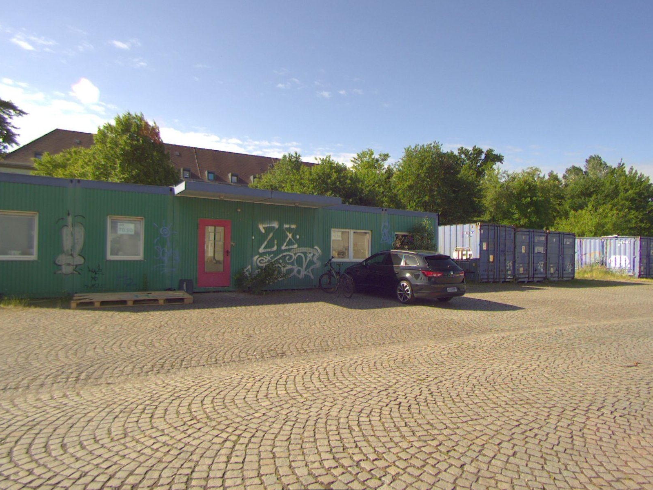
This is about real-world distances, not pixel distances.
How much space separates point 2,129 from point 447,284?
116 ft

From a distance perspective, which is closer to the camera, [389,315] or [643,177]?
[389,315]

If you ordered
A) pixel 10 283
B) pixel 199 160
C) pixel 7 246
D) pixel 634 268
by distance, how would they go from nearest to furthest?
pixel 10 283
pixel 7 246
pixel 634 268
pixel 199 160

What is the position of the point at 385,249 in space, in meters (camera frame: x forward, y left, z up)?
(15.94, -2.36, -0.17)

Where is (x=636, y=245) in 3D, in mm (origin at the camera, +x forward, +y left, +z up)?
(25567, -19765, -47)

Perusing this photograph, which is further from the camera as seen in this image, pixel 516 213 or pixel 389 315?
pixel 516 213

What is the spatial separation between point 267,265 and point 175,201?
127 inches

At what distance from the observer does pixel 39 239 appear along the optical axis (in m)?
10.1

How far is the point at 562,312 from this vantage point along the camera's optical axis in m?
10.3

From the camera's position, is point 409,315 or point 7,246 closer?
point 409,315

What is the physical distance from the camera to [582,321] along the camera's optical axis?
9.32 meters

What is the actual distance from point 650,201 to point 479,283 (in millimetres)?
63756

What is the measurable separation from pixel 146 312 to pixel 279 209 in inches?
239

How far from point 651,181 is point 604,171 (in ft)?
22.5

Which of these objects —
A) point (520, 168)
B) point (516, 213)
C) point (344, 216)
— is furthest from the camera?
point (520, 168)

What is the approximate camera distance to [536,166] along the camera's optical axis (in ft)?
184

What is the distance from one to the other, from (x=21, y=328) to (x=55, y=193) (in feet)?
15.2

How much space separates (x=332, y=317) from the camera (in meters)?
8.68

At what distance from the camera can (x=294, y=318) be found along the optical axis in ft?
27.7

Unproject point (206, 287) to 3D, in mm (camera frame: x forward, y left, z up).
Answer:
(12285, 3672, -1245)

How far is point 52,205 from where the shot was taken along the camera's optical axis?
1026 cm

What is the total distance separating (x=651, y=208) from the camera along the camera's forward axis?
63.0 meters

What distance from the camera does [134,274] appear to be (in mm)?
11258
